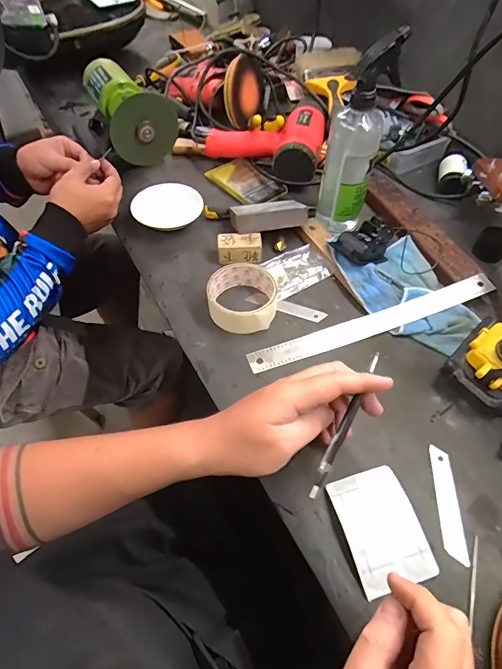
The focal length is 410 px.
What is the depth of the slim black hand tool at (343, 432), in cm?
36.1
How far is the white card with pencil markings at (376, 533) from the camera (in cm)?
36.7
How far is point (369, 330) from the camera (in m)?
0.497
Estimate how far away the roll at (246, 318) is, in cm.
50.5
